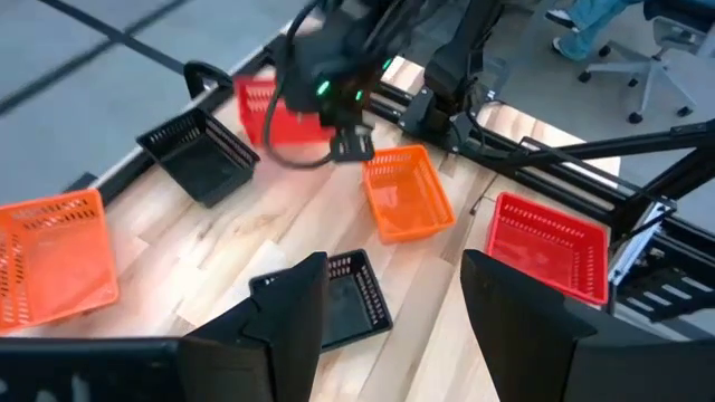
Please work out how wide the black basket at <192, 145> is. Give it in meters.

About 0.114 m across.

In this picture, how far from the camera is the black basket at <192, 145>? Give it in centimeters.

Estimated at 60.8 cm.

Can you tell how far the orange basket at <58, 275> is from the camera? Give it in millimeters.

460 mm or so.

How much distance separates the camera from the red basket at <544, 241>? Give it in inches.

The depth is 21.1 in.

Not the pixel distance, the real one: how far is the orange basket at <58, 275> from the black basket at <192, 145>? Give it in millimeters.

Looks like 263 mm.

